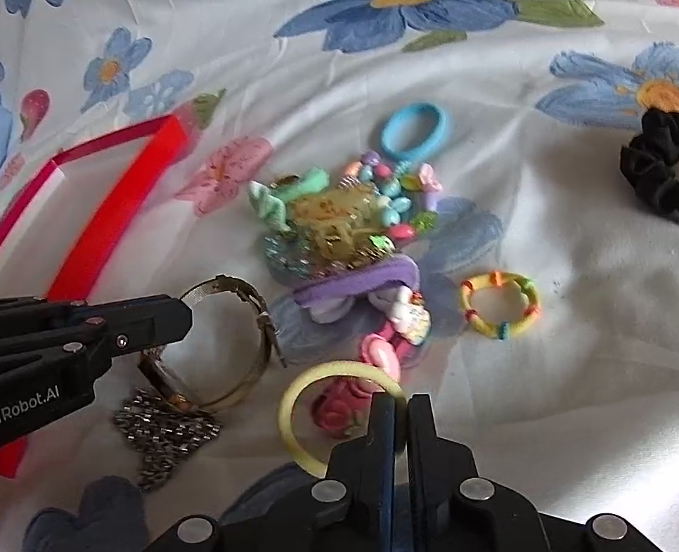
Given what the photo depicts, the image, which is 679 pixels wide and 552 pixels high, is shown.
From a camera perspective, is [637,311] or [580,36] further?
[580,36]

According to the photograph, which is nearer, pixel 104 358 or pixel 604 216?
pixel 104 358

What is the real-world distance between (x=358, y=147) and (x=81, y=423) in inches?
8.58

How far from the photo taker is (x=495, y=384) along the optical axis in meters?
0.134

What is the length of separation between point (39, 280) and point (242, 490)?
274 millimetres

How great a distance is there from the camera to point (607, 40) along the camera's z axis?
0.247 m

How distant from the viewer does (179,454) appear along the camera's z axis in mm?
156

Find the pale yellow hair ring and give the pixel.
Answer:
(302, 409)

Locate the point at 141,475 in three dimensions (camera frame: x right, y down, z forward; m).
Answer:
(-0.087, 0.082, 0.156)

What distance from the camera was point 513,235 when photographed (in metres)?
0.170

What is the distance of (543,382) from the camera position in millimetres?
127

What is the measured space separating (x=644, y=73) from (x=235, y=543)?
0.321 meters

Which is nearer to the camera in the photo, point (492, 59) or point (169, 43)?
point (492, 59)

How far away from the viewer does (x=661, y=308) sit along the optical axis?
0.122m

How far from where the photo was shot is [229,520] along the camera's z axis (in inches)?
5.01

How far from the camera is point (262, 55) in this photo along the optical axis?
40.9 centimetres

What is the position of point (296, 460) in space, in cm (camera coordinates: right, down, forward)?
(-1.5, 5.9, 13.2)

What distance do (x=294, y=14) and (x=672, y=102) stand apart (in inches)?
16.38
